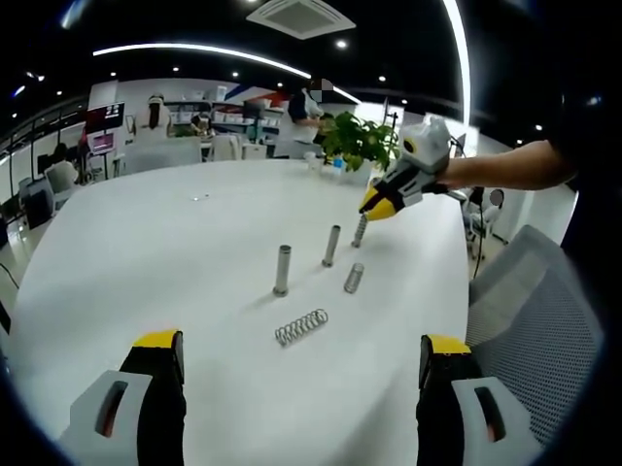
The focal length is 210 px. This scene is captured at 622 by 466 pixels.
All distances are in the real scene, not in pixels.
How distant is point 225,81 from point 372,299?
5553 mm

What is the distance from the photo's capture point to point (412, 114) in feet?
12.416

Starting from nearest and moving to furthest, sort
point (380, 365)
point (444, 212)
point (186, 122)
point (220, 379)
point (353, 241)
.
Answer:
point (220, 379), point (380, 365), point (353, 241), point (444, 212), point (186, 122)

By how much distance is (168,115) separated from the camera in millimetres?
1519

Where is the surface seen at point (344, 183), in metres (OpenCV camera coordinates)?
(0.162, -0.258, 0.872)

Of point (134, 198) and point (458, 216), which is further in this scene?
point (458, 216)

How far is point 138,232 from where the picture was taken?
0.270 meters

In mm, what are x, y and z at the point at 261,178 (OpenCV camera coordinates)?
(-171, -236, 730)

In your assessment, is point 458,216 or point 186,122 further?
point 186,122

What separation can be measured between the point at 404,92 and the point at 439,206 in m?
4.350

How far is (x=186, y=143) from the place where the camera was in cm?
94.8

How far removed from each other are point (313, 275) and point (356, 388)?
15.2cm

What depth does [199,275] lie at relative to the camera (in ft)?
0.721

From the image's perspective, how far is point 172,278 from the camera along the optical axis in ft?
0.668

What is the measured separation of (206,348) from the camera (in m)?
0.141

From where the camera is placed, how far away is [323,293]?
23.1 centimetres

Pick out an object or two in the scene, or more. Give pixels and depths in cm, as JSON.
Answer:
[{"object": "pin", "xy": [283, 270], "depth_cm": 20.2}]

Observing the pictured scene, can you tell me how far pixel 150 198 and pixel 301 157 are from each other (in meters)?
1.252
